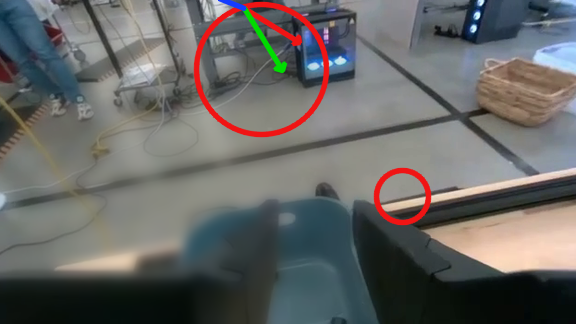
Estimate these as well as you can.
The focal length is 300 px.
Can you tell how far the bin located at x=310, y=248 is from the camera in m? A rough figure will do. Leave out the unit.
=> 0.3
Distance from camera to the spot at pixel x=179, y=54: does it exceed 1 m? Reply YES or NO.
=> YES
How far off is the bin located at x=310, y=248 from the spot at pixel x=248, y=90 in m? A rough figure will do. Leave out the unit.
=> 2.5
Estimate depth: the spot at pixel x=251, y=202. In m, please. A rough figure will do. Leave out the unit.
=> 1.6
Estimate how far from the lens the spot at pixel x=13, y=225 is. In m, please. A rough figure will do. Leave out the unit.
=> 1.6
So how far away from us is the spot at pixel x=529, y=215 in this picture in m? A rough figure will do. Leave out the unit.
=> 0.3
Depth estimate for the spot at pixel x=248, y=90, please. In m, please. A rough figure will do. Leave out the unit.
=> 2.6
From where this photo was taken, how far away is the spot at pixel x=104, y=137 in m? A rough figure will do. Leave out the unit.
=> 2.3
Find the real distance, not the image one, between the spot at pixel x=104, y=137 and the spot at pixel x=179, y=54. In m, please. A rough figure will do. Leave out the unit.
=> 1.4
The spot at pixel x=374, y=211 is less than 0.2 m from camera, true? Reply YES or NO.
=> YES
